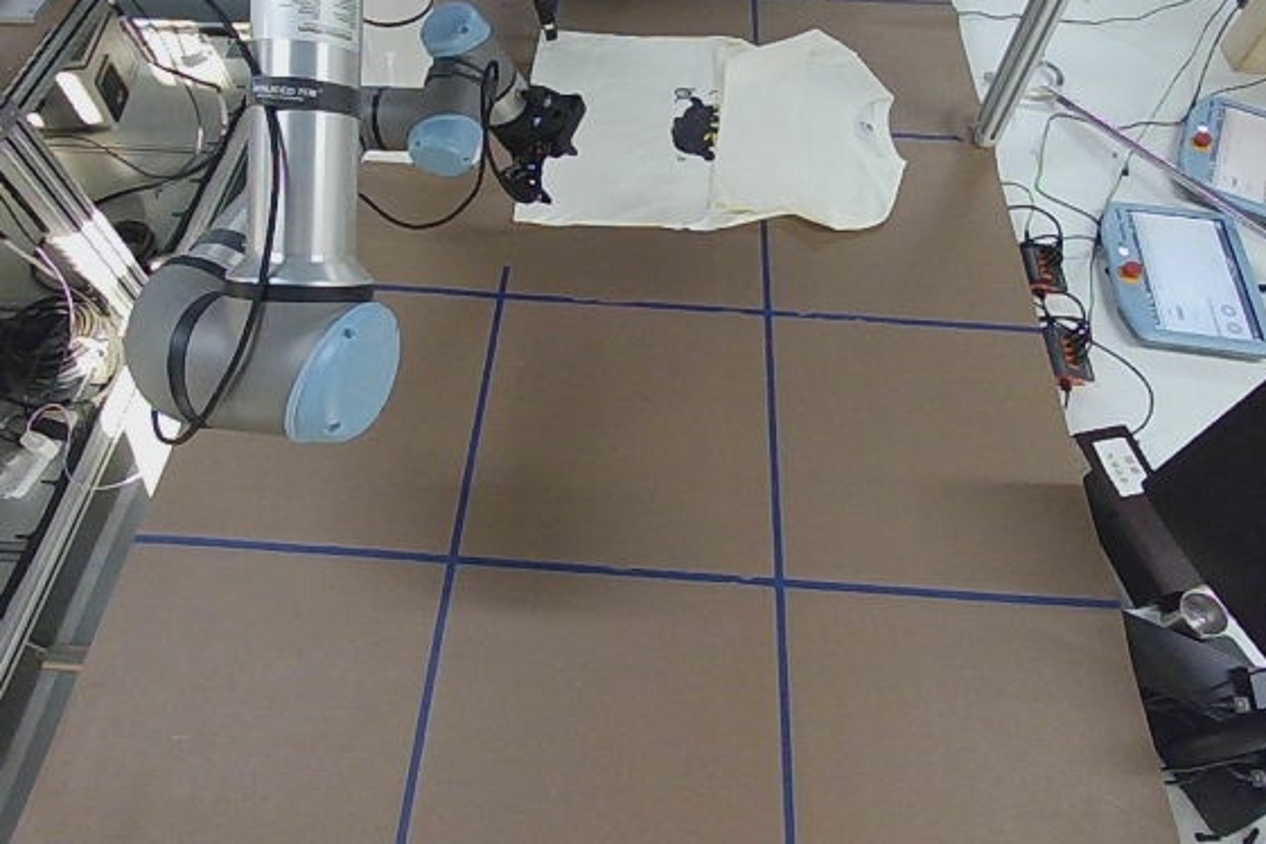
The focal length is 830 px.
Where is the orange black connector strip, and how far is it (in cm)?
(1066, 335), 128.9 cm
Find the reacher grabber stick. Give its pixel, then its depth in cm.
(1045, 91), 166.7 cm
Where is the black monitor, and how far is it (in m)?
(1249, 495), 0.864 m
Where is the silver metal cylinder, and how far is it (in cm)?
(1201, 608), 105.7 cm
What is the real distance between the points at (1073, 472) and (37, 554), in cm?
195.8
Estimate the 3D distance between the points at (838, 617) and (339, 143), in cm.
75.8
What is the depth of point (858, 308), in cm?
124.2
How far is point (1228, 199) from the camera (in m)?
1.455
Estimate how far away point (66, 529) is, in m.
1.794
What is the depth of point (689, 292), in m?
1.259
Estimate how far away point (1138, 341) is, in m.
1.315
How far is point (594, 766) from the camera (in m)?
0.893
